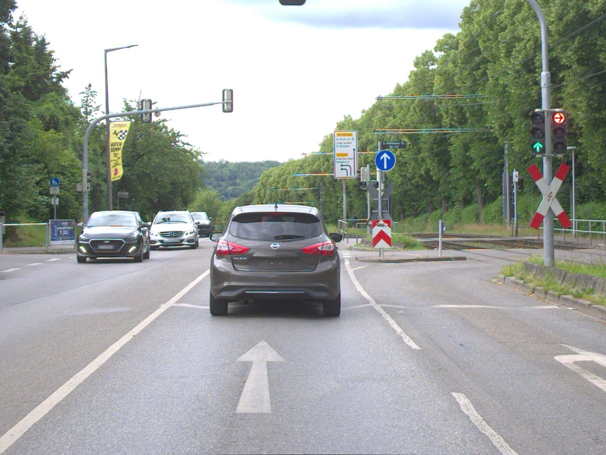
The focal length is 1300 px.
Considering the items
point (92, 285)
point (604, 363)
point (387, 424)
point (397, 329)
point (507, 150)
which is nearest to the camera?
point (387, 424)

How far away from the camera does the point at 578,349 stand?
13.8 metres

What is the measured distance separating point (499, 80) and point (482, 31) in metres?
3.06

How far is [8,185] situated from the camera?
45.7m

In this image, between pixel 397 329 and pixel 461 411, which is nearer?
pixel 461 411

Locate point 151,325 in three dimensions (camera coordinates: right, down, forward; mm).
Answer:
(-1874, 1209, 16088)

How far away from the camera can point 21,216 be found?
5091 centimetres

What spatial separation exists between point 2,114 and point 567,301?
34202 millimetres

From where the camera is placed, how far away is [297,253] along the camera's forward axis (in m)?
16.6

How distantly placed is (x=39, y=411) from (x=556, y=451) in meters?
3.80

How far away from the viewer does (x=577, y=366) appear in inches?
487

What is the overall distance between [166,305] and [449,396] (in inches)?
397

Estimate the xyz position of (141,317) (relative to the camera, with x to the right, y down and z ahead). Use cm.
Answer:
(-218, 121, 1752)

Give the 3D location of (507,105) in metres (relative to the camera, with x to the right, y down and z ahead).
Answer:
(10.91, -6.48, 69.24)

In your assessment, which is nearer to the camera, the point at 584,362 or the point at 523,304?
the point at 584,362

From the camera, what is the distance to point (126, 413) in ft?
31.1

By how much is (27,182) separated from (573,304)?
33.6 meters

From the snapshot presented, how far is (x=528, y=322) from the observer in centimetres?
1708

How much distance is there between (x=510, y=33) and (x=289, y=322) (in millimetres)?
48867

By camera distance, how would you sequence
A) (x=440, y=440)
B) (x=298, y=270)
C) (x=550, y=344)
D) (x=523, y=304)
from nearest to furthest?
1. (x=440, y=440)
2. (x=550, y=344)
3. (x=298, y=270)
4. (x=523, y=304)

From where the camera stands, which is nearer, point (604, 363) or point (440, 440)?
point (440, 440)

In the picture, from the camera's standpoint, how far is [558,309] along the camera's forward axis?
19343 mm

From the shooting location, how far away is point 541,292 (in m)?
22.4
